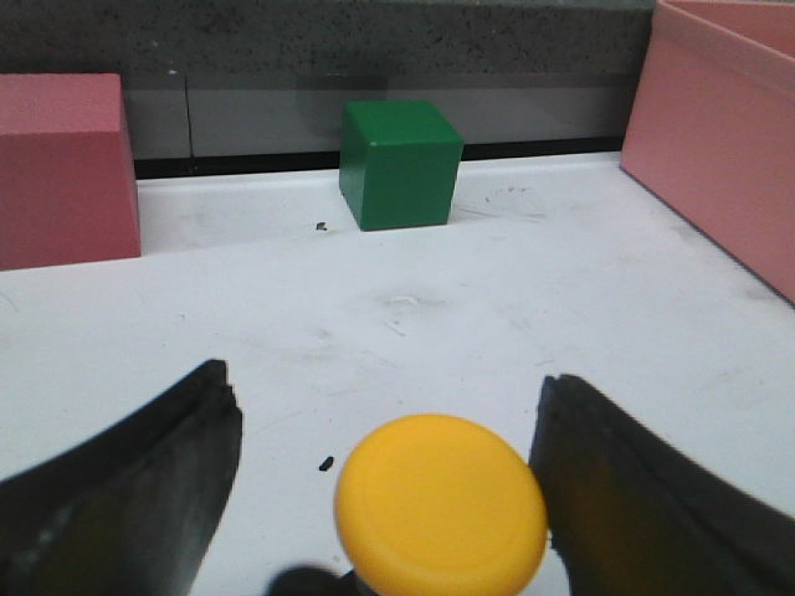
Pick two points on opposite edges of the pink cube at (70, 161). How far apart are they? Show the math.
Real size ≈ 8.2 cm
Endpoints: (70, 75), (70, 262)
Apparent size = 262 - 75 = 187 px
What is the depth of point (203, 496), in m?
0.10
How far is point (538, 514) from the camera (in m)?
0.10
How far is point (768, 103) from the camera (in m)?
0.29
